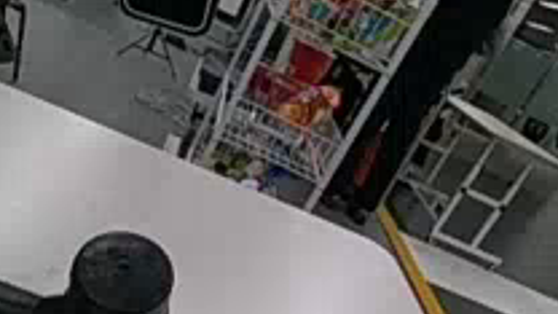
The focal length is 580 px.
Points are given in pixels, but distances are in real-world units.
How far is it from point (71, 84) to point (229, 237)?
9.352ft

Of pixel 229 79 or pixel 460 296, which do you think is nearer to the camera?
pixel 229 79

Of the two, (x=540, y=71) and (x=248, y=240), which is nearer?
(x=248, y=240)

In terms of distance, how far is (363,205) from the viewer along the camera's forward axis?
127.92 inches

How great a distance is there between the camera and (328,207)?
3.29 m

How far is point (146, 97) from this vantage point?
3552mm

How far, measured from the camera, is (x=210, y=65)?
6.649 ft

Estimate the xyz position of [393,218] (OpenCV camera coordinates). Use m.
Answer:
(0.701, 0.391, 3.698)

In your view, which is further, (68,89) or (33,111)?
(68,89)

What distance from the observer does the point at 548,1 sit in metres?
6.62

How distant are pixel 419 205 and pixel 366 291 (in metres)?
3.67

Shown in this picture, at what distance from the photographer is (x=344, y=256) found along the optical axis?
70.5 cm

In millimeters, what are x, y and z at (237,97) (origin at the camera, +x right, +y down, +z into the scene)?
(-85, -116, 1173)

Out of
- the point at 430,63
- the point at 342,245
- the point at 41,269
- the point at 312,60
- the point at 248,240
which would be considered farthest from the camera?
the point at 430,63

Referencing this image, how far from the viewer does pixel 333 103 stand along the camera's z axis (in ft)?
4.84

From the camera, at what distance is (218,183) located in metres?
0.72

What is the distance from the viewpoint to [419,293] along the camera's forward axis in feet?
9.06

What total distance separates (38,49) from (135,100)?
2.269ft

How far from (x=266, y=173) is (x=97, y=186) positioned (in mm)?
907

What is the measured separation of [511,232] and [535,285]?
112.1 cm

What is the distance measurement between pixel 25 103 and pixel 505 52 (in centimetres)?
676.7

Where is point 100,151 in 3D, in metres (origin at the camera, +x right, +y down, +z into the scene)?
(-0.201, -0.006, 0.642)

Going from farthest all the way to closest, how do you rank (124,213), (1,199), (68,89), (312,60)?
(68,89) > (312,60) > (124,213) > (1,199)
